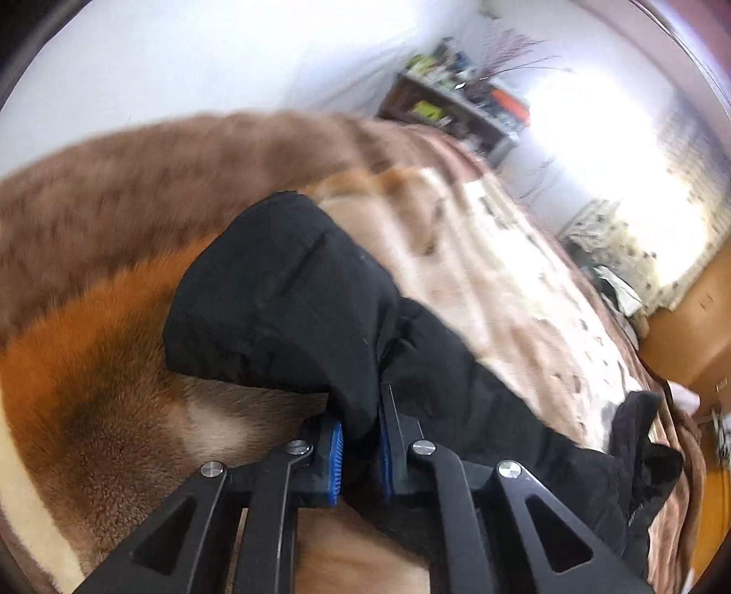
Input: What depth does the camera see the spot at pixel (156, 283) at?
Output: 125 mm from the camera.
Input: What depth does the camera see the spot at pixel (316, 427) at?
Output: 91 mm from the camera.
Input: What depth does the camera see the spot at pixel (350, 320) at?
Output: 112 mm from the camera.
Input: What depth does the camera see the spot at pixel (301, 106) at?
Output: 940 mm from the camera.
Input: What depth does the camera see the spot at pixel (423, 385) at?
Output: 148 mm from the camera.
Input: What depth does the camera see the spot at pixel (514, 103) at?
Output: 1074 mm from the camera.
